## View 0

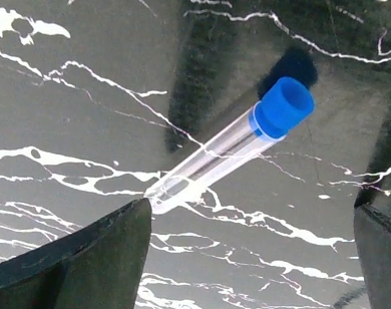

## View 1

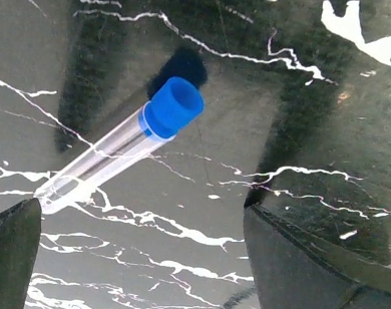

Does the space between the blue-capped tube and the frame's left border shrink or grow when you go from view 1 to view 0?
grow
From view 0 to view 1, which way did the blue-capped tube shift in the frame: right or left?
left
